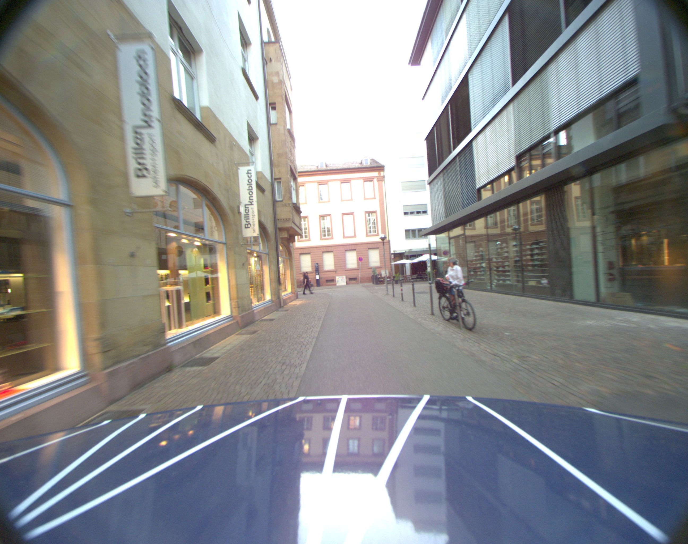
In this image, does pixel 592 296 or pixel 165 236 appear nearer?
pixel 165 236

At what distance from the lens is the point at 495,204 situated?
9.56 metres

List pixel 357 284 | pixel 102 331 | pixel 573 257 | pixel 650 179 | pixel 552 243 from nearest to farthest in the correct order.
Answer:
pixel 102 331
pixel 650 179
pixel 573 257
pixel 552 243
pixel 357 284

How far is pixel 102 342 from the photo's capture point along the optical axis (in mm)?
3055

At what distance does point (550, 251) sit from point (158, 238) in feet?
35.2

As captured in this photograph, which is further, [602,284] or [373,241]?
[373,241]

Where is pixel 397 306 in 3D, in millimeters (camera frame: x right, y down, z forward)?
(2368, 1434, 10895)

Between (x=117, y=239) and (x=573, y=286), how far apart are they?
10851mm

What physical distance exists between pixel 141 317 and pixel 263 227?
6.62 m

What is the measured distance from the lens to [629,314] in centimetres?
588

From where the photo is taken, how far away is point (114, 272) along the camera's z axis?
3.29 metres

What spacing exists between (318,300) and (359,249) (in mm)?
15116

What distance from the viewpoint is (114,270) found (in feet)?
10.8

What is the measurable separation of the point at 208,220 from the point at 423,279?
79.0ft

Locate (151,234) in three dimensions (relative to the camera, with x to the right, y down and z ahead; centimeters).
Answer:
(-338, -70, 422)

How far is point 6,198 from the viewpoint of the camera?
3504 mm

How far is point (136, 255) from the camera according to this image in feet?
12.0

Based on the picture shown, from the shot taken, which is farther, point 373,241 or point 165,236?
point 373,241

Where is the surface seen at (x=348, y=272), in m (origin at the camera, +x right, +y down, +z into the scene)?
(0.35, -0.29, 28.87)

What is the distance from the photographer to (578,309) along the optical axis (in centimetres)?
711

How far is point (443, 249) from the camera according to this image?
28.8 meters

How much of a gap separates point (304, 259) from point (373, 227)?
9.09 m

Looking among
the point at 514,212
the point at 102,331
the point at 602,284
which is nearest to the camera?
the point at 102,331
